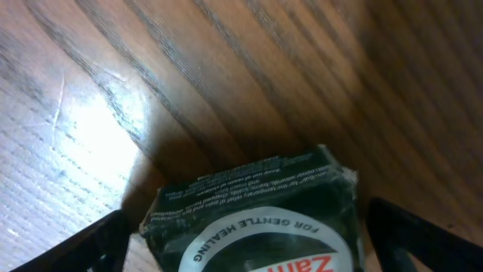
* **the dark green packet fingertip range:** 0.03 m.
